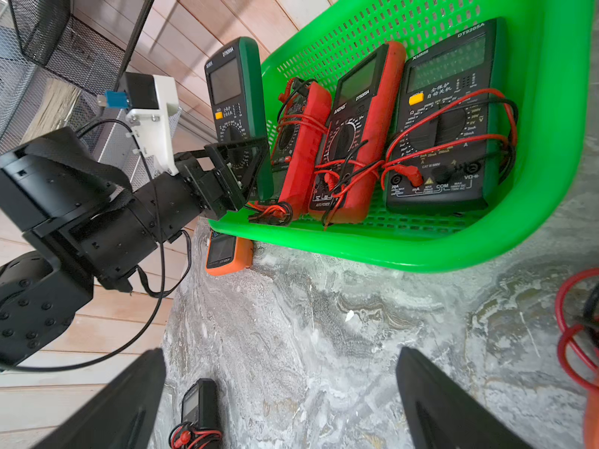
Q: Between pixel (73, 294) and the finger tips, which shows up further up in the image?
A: pixel (73, 294)
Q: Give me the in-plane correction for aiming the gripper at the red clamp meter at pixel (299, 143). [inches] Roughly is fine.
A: 1 inch to the right, 1 inch up
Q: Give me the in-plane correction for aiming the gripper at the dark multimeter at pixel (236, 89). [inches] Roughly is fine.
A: 2 inches to the left, 3 inches up
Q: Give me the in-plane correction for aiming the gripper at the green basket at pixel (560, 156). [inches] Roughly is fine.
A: 5 inches to the right, 2 inches up
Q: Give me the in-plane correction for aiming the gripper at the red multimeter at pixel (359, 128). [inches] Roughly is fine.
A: 3 inches to the right, 2 inches up
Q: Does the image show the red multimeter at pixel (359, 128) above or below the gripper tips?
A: above
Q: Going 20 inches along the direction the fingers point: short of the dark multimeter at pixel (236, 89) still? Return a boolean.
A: false
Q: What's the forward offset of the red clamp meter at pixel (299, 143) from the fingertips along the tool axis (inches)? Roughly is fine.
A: 10 inches
